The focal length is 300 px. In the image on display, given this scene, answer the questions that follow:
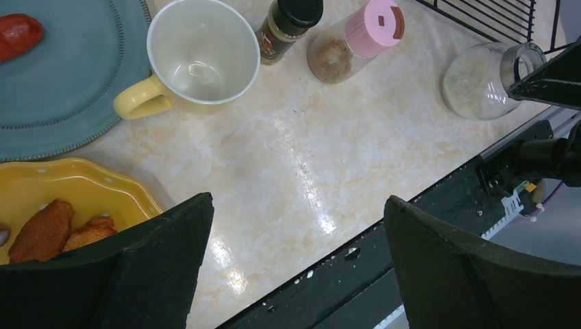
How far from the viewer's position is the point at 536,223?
51.9cm

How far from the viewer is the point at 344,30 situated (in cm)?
29.2

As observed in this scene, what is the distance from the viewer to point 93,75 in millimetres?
271

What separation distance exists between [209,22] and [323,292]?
31.8cm

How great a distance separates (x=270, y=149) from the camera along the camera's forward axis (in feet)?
1.124

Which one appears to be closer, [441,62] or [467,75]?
[467,75]

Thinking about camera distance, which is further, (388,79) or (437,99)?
(437,99)

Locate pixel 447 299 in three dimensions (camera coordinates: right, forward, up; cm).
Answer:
(4.4, 8.5, -3.9)

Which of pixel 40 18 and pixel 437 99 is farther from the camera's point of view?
pixel 437 99

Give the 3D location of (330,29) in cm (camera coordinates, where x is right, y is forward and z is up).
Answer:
(3.9, 32.3, 14.7)

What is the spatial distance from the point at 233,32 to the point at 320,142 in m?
0.171

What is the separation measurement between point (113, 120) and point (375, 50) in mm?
253

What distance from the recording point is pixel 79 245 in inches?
9.75

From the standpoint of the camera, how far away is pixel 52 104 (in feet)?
0.849

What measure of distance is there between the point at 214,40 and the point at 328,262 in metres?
0.279

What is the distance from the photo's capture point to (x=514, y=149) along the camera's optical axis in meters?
0.478

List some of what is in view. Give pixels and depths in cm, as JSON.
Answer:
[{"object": "yellow bowl", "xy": [75, 192], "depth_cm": 26.4}, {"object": "grey-blue plate", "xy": [62, 89], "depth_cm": 26.2}, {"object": "pale yellow mug", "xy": [199, 51], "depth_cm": 29.1}]

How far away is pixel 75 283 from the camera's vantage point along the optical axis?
0.060 metres
